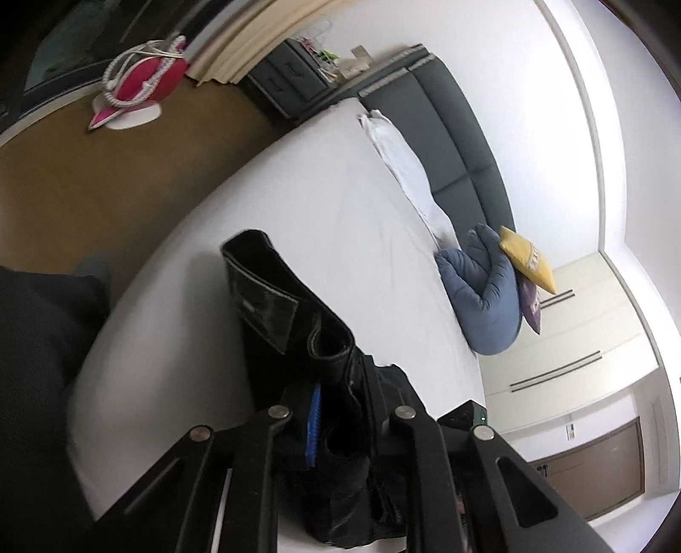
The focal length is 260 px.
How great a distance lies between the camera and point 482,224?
4.480 ft

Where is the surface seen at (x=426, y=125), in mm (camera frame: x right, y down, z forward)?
(627, -1164, 1473)

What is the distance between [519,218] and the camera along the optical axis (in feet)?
6.164

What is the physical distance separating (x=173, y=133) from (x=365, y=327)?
1.261 m

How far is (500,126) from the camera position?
1.418 metres

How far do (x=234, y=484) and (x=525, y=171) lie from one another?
8.098 ft

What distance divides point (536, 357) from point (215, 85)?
3.427m

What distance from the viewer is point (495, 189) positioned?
1.624 metres

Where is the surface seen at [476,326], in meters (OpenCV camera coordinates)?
(0.720, 0.179, 1.194)

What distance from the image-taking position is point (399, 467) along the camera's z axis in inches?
2.54

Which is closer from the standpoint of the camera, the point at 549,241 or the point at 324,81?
the point at 324,81

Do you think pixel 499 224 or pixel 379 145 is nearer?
pixel 379 145

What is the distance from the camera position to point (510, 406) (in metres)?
1.840

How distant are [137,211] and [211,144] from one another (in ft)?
2.018

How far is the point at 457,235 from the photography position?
1.921m

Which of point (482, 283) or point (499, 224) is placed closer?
point (482, 283)

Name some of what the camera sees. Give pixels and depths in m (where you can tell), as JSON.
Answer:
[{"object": "brown floor", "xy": [107, 187]}, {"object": "white bed", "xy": [324, 204]}, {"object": "pink iron", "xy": [141, 85]}, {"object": "grey headboard", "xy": [451, 132], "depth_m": 1.459}]

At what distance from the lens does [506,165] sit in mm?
1609
